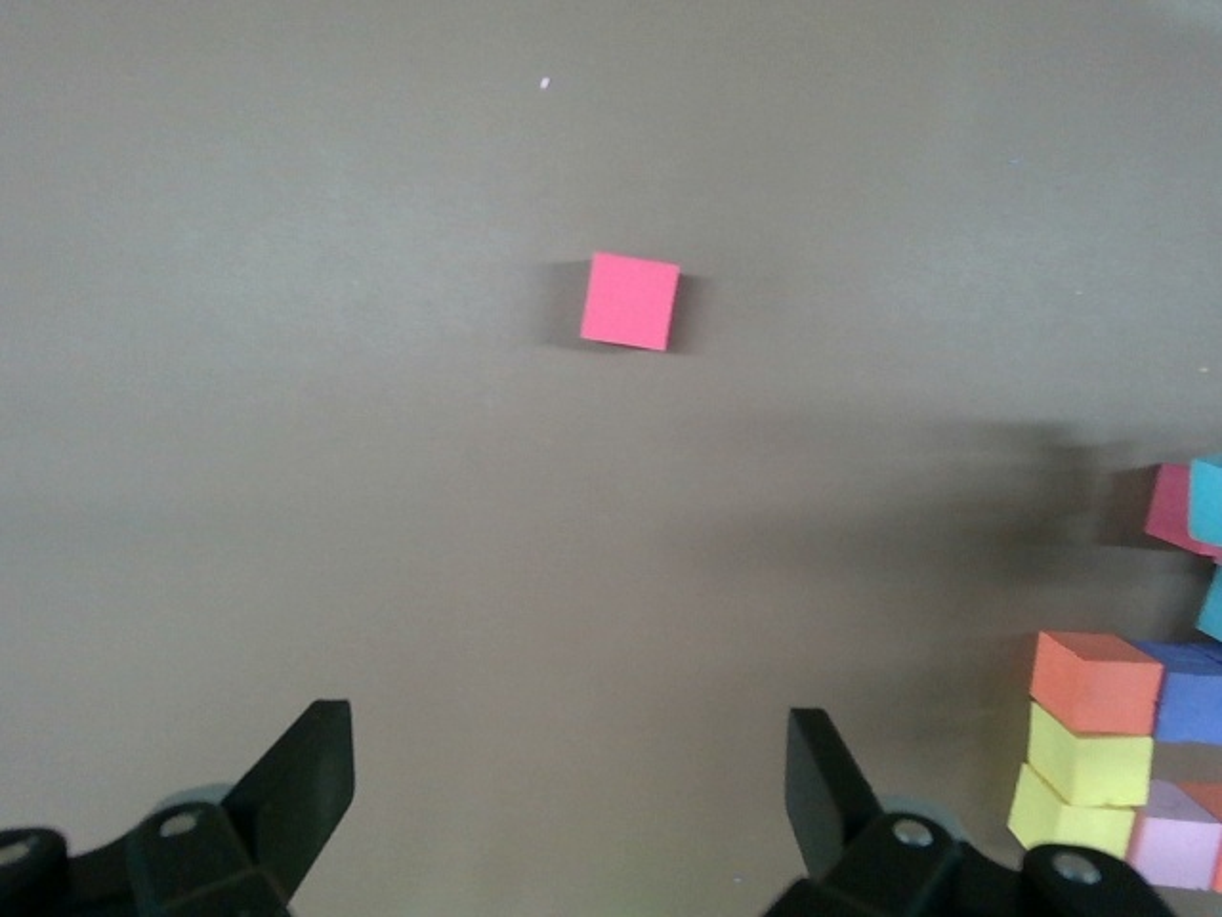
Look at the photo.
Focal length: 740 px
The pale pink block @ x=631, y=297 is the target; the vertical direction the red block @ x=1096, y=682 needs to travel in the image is up.
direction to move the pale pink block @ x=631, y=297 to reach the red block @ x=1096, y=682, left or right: right
